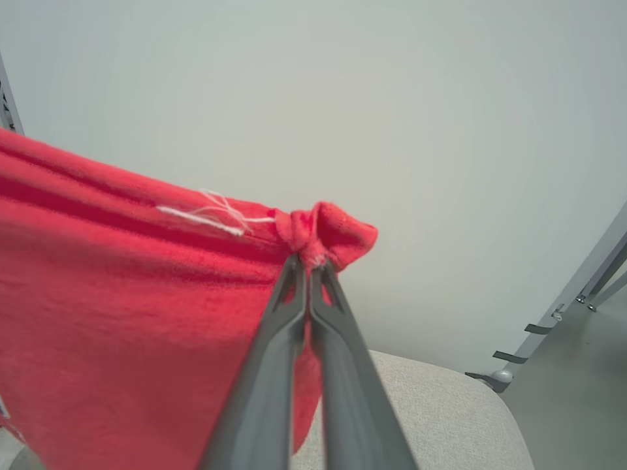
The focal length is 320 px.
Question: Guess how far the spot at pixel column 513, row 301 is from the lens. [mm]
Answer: 576

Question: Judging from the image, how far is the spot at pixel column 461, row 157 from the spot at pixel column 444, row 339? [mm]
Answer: 374

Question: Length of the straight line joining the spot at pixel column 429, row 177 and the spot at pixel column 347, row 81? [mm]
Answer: 189

